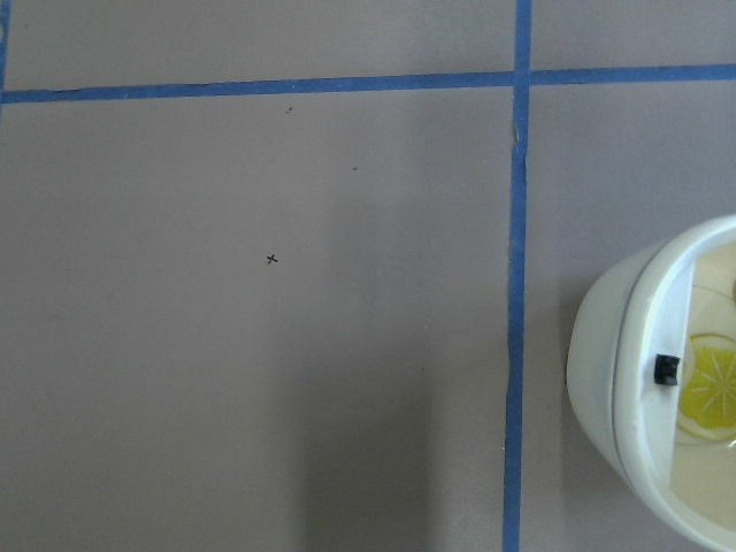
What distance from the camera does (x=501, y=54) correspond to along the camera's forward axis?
359mm

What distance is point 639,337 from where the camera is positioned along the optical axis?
0.207m

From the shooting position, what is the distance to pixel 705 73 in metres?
0.339

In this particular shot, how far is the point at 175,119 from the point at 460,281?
0.785 ft

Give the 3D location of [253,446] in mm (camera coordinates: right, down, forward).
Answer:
(-80, 119, 366)

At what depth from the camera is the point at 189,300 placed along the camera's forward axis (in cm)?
38.0

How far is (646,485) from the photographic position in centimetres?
20.2

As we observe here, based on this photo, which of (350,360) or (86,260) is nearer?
(350,360)

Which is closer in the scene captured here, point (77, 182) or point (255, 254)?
point (255, 254)

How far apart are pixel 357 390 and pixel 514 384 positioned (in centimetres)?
10.3

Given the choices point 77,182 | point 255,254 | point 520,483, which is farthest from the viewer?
point 77,182

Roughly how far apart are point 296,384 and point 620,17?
327 millimetres

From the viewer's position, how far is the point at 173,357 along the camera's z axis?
379 millimetres

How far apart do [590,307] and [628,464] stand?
99 millimetres

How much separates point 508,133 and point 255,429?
264mm

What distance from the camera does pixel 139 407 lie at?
38.0 centimetres

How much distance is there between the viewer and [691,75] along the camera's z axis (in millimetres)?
340

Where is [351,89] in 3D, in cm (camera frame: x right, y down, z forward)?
(-1.3, -13.0, 37.3)

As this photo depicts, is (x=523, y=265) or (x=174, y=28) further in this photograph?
(x=174, y=28)

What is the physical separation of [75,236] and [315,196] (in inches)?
7.33

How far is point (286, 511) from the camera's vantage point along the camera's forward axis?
0.359 metres

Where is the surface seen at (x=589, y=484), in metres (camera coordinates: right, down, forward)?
(0.137, 0.131, 0.332)

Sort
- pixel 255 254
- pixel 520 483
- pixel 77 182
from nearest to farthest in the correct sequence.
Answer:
pixel 520 483 → pixel 255 254 → pixel 77 182
